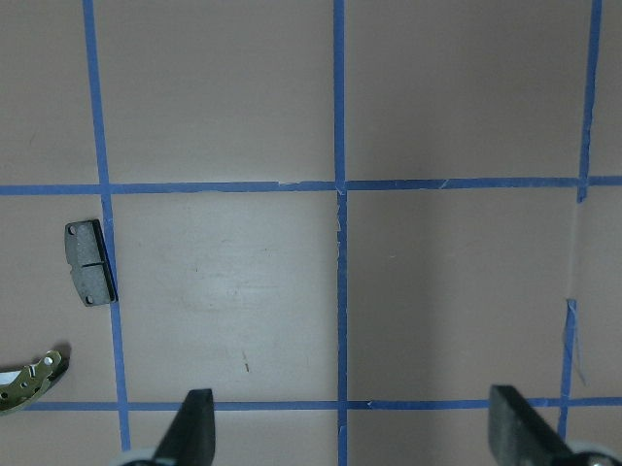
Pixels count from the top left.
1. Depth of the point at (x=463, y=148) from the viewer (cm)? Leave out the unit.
44.8
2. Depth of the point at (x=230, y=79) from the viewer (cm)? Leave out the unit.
44.0
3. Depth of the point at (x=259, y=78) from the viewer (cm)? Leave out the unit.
44.0
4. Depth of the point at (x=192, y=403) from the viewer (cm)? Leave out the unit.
13.2
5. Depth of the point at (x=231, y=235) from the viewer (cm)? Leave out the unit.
46.5
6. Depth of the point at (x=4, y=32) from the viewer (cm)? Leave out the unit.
43.6
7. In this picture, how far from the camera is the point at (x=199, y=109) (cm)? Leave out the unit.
44.5
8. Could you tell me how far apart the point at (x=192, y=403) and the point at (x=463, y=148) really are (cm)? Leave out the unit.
39.0
